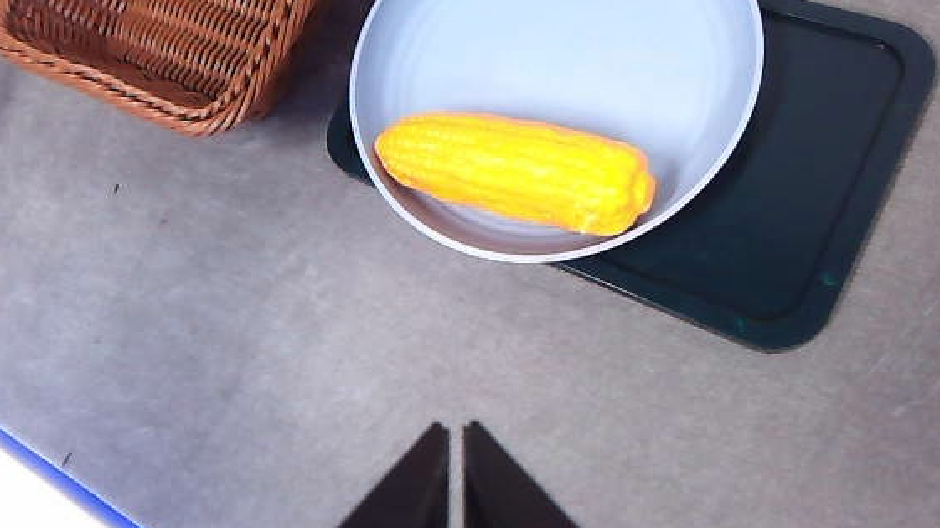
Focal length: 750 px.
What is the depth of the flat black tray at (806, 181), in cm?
36.0
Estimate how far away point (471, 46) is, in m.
0.407
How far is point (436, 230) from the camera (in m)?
0.357
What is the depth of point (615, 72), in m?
0.380
